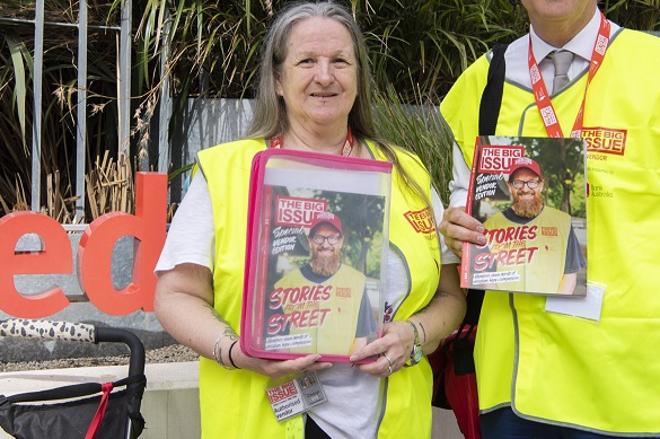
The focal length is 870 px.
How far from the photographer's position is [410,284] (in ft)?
7.31

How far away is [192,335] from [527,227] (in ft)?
2.74

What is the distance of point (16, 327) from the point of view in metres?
2.58

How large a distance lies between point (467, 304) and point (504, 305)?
207 mm

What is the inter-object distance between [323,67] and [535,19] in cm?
55

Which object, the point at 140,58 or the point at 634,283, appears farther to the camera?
the point at 140,58

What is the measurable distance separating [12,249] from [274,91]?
5.83 feet

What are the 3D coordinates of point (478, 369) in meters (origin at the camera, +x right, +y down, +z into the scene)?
(0.40, 0.40, 2.36)

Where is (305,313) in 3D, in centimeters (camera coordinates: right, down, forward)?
(-6, 21, 200)

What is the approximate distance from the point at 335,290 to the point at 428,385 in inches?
19.5

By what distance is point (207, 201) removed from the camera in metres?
2.16

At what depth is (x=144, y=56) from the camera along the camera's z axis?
4.25 m

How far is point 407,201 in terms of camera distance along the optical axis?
230 centimetres

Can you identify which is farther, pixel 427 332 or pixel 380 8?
pixel 380 8

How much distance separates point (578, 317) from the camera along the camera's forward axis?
2.11 meters

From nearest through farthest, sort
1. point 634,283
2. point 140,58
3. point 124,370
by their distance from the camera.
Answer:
point 634,283 → point 124,370 → point 140,58

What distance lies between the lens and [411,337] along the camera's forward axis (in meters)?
2.15

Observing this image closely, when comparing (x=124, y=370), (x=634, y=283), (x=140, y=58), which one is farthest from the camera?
(x=140, y=58)

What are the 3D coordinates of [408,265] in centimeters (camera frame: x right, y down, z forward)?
(20, 12, 222)

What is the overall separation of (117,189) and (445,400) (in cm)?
222

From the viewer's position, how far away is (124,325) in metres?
4.18

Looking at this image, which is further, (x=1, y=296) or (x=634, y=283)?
(x=1, y=296)

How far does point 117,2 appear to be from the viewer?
13.9 feet
